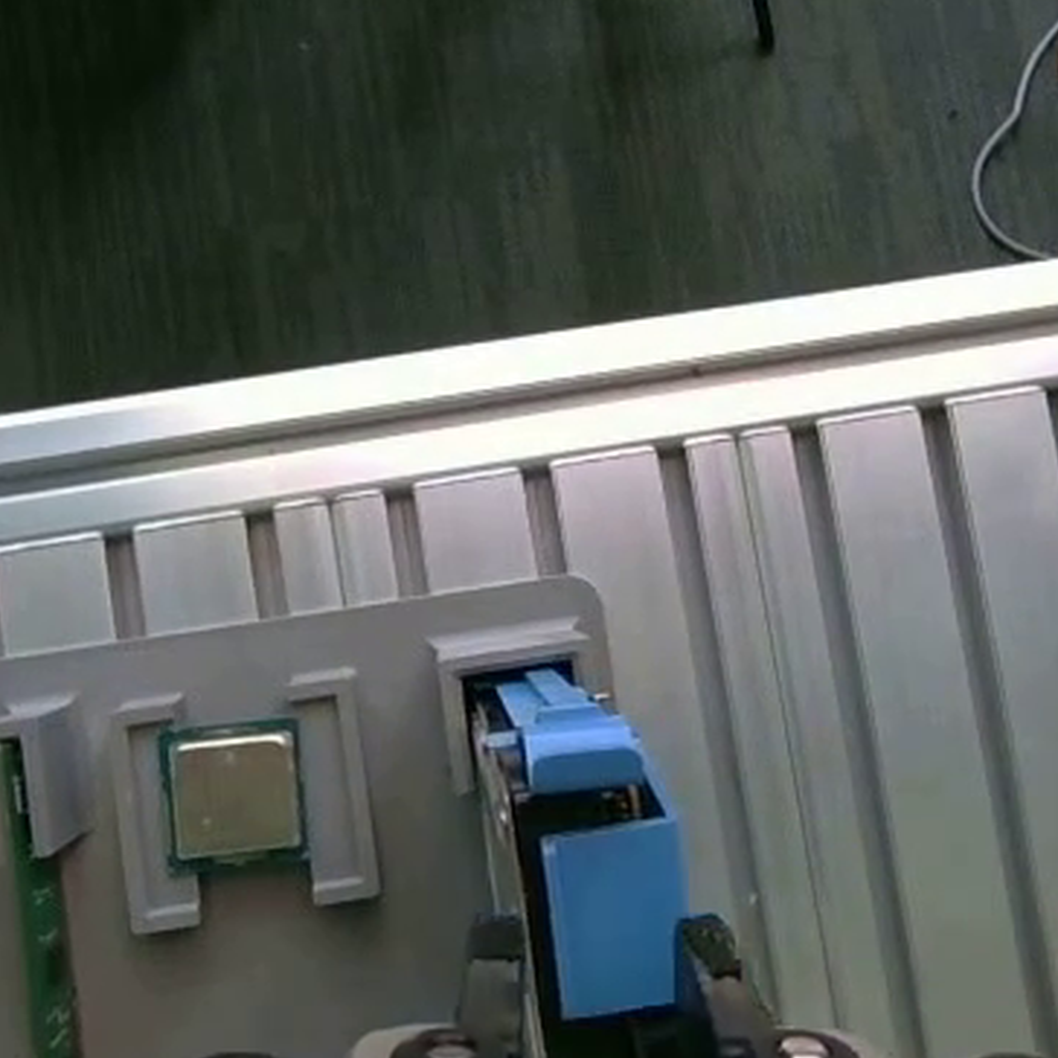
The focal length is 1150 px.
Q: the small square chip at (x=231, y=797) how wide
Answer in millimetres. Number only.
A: 34
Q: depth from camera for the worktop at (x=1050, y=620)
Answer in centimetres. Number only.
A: 33.5
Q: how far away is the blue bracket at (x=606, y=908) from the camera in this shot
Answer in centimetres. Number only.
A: 16.5
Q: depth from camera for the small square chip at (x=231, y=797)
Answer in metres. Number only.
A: 0.295
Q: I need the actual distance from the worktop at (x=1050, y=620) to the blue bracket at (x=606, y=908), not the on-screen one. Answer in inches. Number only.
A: 8.7
